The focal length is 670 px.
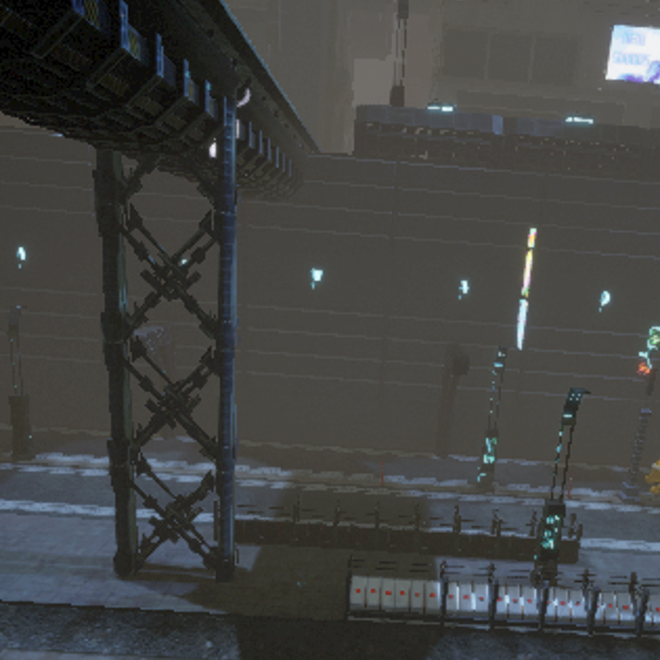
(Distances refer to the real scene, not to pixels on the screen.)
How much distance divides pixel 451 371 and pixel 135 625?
14768 mm

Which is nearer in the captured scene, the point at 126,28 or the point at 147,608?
the point at 126,28

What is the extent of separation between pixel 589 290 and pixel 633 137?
20.3 feet

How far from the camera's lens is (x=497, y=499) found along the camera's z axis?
23710mm

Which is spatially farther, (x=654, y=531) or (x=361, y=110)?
(x=361, y=110)

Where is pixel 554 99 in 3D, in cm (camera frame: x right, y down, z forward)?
(1346, -1324, 4186)

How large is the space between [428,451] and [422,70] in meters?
51.0

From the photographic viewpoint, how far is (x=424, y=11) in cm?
4992

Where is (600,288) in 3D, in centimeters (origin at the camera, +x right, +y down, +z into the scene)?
(1144, -165, 2810)

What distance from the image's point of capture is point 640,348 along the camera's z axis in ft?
91.8

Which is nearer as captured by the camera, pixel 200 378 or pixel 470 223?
pixel 200 378

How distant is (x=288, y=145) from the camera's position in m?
22.9

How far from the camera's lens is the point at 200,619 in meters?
15.3

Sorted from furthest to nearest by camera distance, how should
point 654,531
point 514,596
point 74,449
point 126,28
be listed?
point 74,449
point 654,531
point 514,596
point 126,28

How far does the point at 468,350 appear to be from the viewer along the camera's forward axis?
1128 inches

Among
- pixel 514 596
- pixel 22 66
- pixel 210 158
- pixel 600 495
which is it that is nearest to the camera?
pixel 22 66

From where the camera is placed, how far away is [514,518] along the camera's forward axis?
21911mm

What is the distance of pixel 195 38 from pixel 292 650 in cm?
1239

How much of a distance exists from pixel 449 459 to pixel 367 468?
403 centimetres

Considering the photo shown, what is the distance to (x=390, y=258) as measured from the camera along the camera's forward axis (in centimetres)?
2896

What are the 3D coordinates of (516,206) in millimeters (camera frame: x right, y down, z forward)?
(7631, -4786, 27890)

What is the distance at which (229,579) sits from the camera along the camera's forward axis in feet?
55.0

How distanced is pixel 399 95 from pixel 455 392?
1274cm
